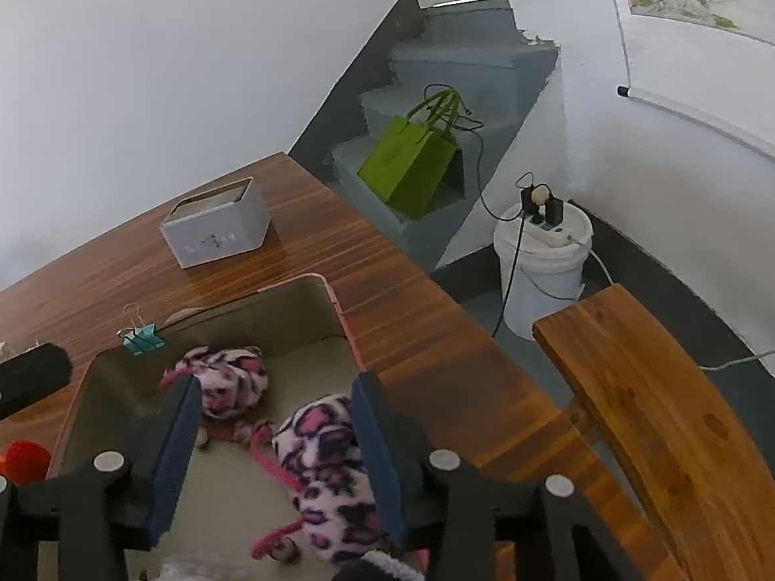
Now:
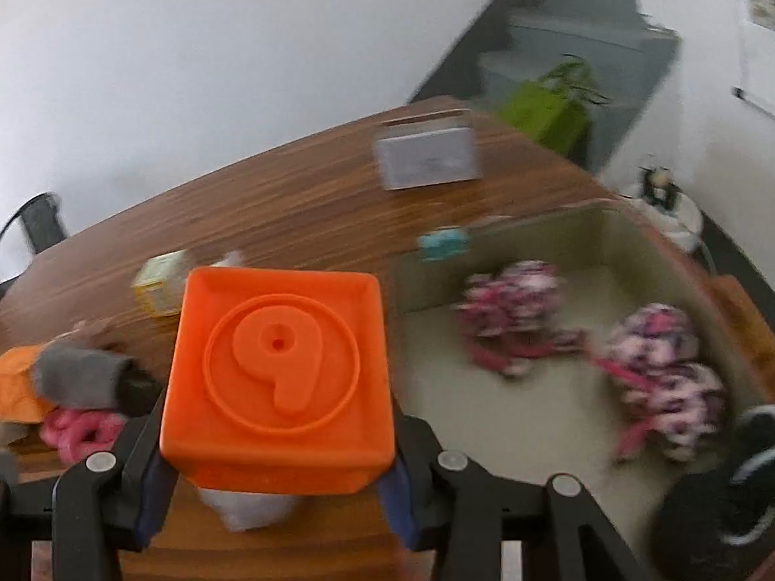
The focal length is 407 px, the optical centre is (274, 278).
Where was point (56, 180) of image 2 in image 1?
out of view
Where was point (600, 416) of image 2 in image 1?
[277, 509]
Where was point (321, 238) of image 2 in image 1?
[114, 323]
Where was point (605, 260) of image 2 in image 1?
[338, 333]
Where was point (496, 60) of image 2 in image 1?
[377, 97]
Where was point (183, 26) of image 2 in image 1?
[72, 94]
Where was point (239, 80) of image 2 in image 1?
[126, 145]
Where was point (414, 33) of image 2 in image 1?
[294, 81]
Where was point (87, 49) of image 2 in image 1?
out of view
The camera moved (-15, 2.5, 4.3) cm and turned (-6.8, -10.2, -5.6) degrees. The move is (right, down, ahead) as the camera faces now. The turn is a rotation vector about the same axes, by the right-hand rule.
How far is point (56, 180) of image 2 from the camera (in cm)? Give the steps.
Match in image 1: out of view, so can't triangulate
Estimated depth ≈ 210.0 cm
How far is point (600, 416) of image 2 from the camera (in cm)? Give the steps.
Match in image 1: (277, 509)
Lens distortion: too large to triangulate
Estimated depth ≈ 15.7 cm
